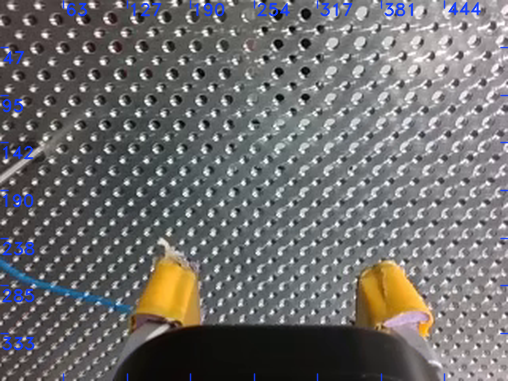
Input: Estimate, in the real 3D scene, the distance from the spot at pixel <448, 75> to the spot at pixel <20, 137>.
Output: 341 millimetres
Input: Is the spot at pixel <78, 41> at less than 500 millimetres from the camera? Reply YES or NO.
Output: YES
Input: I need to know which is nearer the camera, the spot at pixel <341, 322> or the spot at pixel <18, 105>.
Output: The spot at pixel <18, 105>
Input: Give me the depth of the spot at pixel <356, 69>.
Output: 358 millimetres
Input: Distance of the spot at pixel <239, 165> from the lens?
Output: 398 millimetres
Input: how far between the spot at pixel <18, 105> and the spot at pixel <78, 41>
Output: 76 millimetres
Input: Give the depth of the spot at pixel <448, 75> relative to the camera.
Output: 351 millimetres
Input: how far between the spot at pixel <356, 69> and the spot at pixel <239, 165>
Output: 120 millimetres
